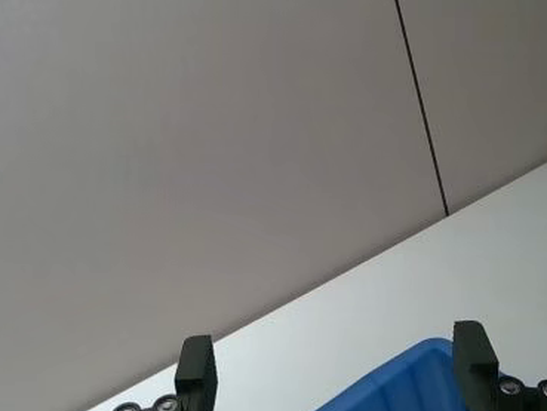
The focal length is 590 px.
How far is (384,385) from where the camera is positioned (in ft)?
1.11

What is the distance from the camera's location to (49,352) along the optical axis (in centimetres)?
50.5

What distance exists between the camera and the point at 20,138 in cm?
45.7

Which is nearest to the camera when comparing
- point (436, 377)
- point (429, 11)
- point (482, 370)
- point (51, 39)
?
point (482, 370)

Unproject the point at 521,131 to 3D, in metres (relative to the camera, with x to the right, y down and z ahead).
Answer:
(0.293, -0.088, 0.673)

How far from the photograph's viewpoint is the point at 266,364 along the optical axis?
50.7cm

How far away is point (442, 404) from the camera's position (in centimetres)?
36.2

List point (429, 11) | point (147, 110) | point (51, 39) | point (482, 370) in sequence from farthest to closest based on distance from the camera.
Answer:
point (429, 11) > point (147, 110) > point (51, 39) > point (482, 370)

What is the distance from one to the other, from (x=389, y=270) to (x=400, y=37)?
0.771ft

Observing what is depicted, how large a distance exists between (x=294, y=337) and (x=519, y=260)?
0.713 ft

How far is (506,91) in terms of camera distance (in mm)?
650

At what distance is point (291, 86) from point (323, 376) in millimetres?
255

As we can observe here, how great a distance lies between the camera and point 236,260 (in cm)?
55.8

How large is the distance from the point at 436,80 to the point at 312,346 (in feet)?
1.00

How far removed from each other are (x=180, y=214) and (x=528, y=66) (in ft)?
1.43

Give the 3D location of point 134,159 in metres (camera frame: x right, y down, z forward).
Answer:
(-0.117, -0.039, 0.497)

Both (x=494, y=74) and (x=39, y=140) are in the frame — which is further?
(x=494, y=74)

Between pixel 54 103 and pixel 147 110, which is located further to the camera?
pixel 147 110

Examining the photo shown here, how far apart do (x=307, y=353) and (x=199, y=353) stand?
346 millimetres

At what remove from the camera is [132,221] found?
509 millimetres

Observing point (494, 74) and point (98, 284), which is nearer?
point (98, 284)

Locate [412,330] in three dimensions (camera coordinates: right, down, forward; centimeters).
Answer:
(11.6, 10.2, 48.9)

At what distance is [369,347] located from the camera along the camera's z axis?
1.595ft
